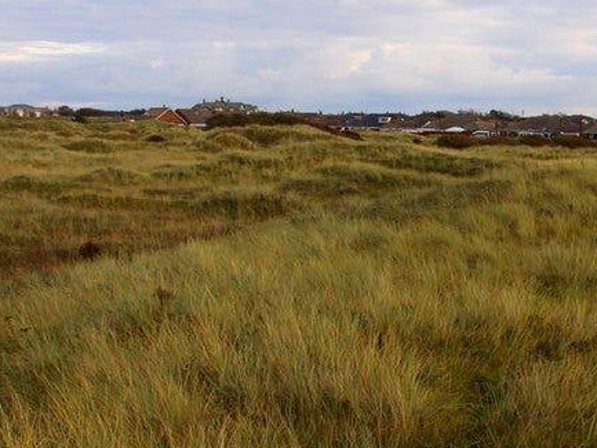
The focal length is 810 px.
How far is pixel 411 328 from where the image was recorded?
6103 millimetres

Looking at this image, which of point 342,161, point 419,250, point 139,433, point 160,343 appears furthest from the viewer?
point 342,161

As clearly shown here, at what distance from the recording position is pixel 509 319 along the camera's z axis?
20.8 ft

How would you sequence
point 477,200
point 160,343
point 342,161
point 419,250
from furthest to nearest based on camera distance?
point 342,161, point 477,200, point 419,250, point 160,343

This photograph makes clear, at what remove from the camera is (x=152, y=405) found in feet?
14.5

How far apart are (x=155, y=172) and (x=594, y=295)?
813 inches

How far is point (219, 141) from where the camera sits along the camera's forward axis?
40961mm

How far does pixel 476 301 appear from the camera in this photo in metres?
6.81

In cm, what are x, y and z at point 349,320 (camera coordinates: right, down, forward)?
(39, 73, 612)

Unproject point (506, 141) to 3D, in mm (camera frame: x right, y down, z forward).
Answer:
(13373, -5293, 51521)

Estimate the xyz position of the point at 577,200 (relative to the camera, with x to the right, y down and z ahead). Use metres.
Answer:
(4.43, -0.37, 12.72)

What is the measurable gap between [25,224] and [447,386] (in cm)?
1272

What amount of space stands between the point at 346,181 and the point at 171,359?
18519mm

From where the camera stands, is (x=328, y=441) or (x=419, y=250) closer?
(x=328, y=441)

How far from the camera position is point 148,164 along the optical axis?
3013 cm

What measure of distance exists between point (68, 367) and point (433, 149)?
93.2ft

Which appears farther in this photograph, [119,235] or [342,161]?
[342,161]

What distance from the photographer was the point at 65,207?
1914cm

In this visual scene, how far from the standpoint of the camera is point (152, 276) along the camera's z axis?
8269 mm

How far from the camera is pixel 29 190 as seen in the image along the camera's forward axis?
884 inches

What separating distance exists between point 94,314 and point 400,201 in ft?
28.4

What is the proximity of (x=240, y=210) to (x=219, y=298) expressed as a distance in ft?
40.7

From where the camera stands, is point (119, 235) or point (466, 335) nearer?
point (466, 335)
